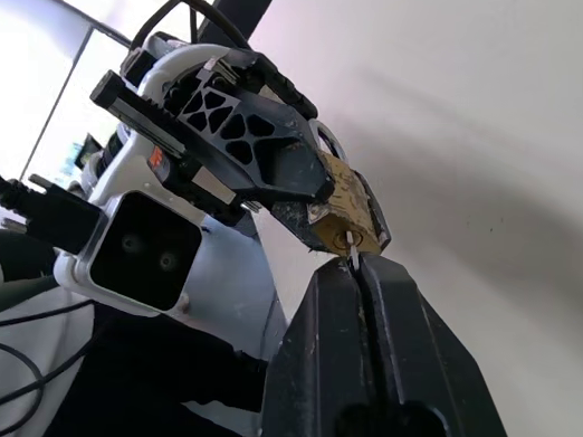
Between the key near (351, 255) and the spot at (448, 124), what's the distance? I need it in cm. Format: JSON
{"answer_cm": 18.4}

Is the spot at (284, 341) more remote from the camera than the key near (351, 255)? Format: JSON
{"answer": false}

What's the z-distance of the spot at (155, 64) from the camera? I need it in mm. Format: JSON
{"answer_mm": 173}

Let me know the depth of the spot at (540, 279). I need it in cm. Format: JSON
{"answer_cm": 17.3}

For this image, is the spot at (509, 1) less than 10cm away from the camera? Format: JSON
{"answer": false}

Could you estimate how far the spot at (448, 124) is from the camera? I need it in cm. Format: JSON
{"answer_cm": 25.1}

